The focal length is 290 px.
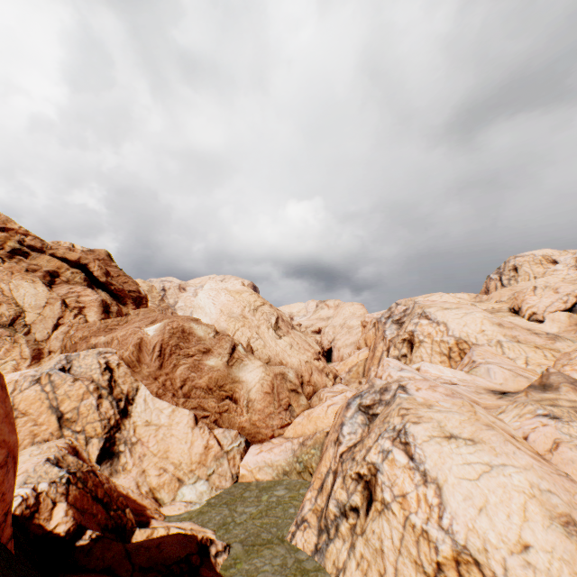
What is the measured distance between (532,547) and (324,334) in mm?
69035

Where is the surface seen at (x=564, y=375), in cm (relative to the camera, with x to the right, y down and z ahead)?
(1794, 565, 1873)

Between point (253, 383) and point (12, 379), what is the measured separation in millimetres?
18989

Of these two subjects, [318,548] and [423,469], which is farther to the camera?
[318,548]

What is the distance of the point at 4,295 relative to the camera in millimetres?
29312

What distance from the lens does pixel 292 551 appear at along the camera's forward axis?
13641 millimetres

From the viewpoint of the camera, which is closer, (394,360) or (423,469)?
(423,469)

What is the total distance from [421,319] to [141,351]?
102 ft

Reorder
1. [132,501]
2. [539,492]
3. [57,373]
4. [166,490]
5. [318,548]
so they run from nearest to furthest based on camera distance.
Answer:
[539,492] → [318,548] → [132,501] → [166,490] → [57,373]

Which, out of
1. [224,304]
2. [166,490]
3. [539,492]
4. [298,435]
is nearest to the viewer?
[539,492]

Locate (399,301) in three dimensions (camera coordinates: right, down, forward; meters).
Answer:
(21.66, 2.54, 56.12)

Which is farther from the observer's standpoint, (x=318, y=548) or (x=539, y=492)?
(x=318, y=548)

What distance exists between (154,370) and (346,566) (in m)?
20.7

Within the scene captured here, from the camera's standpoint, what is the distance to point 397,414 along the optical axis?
42.2ft

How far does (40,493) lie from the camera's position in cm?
1204

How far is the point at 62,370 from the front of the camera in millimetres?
22891

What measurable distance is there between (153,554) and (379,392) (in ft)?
41.8

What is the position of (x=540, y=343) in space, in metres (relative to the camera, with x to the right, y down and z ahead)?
(25.37, 5.58, 29.05)

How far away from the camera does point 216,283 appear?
48.3 metres

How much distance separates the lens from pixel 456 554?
8789 millimetres

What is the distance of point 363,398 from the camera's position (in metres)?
16.8

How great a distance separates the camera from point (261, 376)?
2844 centimetres

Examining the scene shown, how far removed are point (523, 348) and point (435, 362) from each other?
7.97 metres
